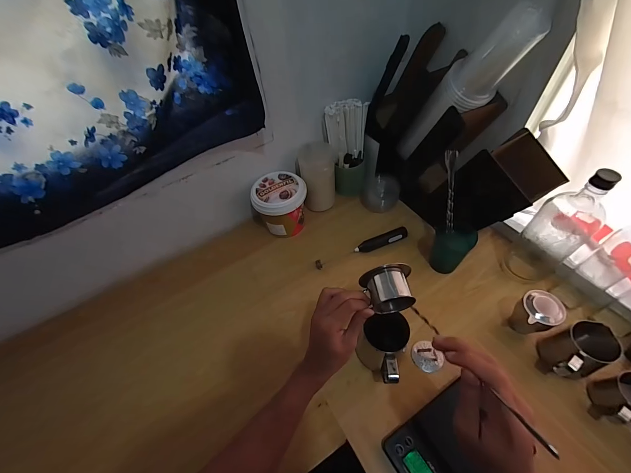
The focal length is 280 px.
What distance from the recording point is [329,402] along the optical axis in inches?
19.91

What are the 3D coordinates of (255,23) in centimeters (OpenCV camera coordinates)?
(-10.8, -38.2, 50.4)

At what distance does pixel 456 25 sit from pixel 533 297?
53.6 cm

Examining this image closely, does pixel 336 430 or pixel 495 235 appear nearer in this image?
pixel 336 430

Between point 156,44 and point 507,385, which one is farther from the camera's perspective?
point 156,44

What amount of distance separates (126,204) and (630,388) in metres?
0.962

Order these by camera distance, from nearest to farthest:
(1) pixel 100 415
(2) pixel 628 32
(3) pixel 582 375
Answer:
(2) pixel 628 32 < (3) pixel 582 375 < (1) pixel 100 415

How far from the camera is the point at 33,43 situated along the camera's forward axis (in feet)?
1.227

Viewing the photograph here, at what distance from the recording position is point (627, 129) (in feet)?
1.290

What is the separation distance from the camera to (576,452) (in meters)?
0.431

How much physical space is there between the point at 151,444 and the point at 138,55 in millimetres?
643

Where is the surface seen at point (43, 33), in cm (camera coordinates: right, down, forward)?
(-35.9, -26.8, 37.3)

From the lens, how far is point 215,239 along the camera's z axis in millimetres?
735

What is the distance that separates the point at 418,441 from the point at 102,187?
2.246ft

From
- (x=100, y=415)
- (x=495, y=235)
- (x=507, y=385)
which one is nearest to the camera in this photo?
(x=507, y=385)

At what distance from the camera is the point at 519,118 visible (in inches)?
20.81

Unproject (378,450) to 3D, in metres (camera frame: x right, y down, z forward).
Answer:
(0.101, 0.347, 0.457)

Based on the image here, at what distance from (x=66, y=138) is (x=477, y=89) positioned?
0.681m

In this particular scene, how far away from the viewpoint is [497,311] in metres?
0.577

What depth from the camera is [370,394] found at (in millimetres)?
507

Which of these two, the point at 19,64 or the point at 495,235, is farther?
the point at 495,235

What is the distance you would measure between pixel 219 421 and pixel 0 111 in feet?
1.979

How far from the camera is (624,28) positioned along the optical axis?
1.170 feet
